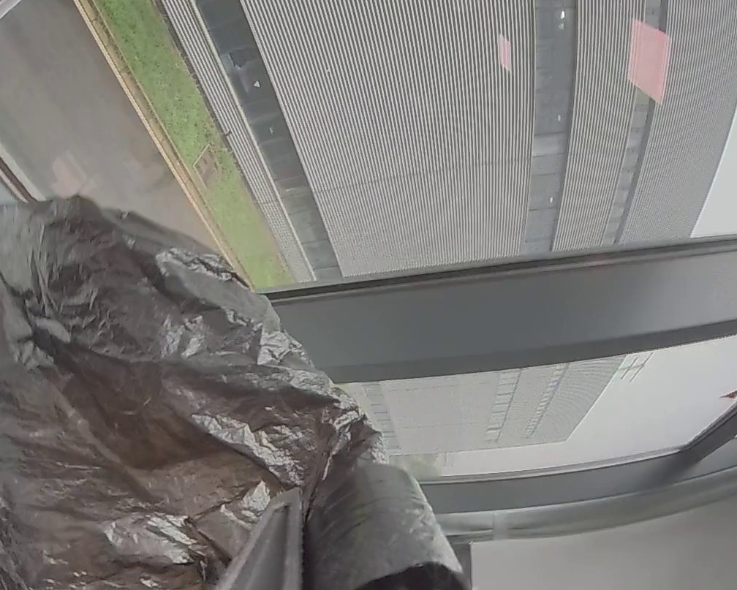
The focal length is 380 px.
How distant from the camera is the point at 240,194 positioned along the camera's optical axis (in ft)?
1.76

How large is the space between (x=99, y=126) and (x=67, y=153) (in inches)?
2.67

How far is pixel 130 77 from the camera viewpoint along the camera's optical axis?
407 millimetres

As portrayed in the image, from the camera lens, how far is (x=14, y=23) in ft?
0.99

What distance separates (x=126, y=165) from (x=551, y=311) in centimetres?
71.2

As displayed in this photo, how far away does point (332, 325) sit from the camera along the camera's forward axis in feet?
2.09

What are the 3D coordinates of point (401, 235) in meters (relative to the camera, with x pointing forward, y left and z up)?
(0.711, -0.063, 0.111)

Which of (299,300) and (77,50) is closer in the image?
(77,50)

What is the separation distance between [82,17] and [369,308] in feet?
1.98

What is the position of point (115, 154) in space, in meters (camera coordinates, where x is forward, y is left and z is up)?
(0.465, 0.368, 0.214)

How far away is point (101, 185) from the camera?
48.4 cm

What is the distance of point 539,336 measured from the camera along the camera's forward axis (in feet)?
1.93

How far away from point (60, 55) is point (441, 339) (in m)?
0.72

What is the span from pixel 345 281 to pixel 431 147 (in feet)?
0.93

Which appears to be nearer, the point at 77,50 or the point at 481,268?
the point at 77,50

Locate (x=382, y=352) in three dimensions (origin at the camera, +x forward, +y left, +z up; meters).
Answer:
(0.608, -0.023, -0.091)

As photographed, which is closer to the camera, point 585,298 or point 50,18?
point 50,18

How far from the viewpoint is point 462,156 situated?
1.694 feet

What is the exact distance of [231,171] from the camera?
1.680 ft

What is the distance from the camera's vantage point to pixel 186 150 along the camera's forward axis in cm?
47.8

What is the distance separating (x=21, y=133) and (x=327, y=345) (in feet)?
1.97
